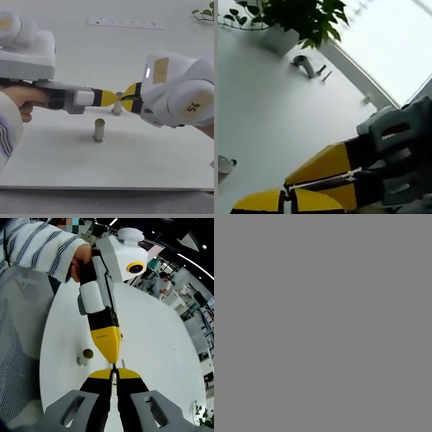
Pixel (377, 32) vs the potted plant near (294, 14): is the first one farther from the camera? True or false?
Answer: true
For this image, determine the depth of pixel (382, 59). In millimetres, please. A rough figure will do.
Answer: about 2294 mm
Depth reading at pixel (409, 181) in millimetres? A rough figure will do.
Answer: about 139 mm
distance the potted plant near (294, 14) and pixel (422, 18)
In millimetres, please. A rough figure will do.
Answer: about 2087 mm
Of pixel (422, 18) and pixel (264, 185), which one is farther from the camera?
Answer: pixel (422, 18)
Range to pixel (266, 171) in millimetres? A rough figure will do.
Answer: about 277 mm
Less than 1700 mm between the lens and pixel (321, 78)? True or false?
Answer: true
